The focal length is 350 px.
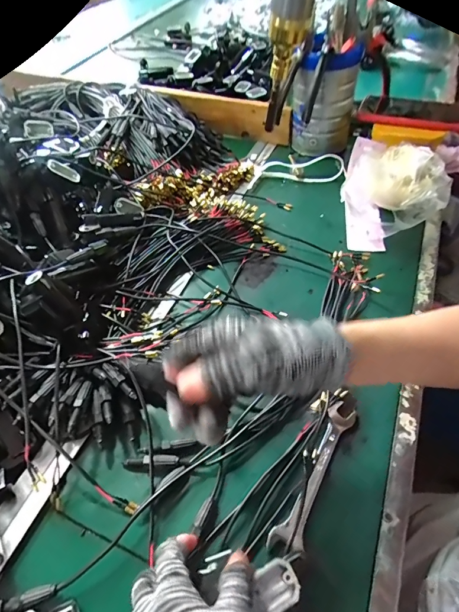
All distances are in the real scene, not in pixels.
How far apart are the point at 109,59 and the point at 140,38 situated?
0.140 metres

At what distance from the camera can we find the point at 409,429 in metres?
0.337

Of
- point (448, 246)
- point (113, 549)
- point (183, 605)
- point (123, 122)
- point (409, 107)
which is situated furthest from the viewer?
point (409, 107)

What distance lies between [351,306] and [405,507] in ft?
0.684

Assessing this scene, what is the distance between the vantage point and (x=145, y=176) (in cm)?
54.5

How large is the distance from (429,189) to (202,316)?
0.347 metres

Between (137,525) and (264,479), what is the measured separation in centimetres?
11.4

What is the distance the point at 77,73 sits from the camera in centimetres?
101.7

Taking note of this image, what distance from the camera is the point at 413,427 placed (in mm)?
338

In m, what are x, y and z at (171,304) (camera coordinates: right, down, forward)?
(-0.071, -0.002, 0.435)

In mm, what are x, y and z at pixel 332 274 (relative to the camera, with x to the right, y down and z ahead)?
(131, -40, 451)

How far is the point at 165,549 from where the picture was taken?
9.63 inches

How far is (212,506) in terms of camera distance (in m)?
0.300

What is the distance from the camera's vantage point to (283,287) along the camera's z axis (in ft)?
1.484

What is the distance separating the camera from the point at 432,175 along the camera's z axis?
18.84 inches

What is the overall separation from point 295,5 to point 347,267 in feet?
0.927

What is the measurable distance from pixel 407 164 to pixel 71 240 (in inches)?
18.30

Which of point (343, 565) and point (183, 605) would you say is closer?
point (183, 605)

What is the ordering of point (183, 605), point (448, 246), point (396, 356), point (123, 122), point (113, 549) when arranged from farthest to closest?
point (448, 246) → point (123, 122) → point (113, 549) → point (396, 356) → point (183, 605)

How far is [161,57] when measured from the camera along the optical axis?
40.31 inches

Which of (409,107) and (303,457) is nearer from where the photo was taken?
(303,457)

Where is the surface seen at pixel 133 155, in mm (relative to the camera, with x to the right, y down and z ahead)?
(-154, -240, 566)

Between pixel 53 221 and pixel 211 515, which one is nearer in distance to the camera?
pixel 211 515
